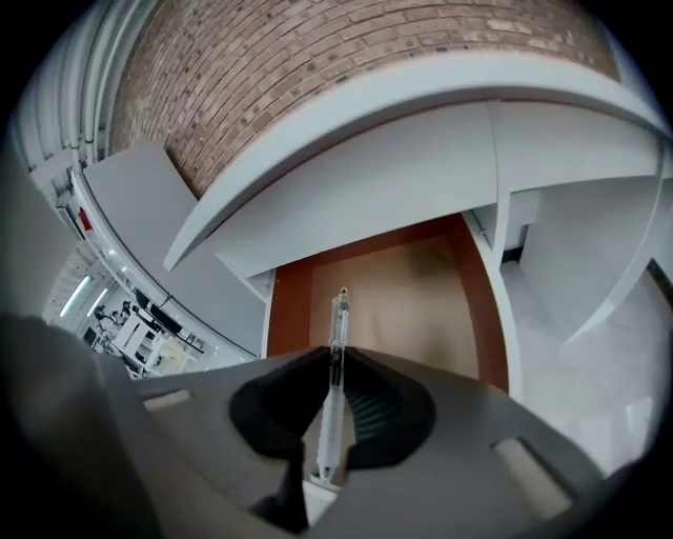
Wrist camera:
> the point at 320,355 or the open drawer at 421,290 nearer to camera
point at 320,355
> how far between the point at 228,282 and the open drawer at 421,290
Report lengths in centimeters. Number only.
105.1
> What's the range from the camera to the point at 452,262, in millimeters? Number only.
218
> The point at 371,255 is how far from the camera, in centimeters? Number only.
29.9
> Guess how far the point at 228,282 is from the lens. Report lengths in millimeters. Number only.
888
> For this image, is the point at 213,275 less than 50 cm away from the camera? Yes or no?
no
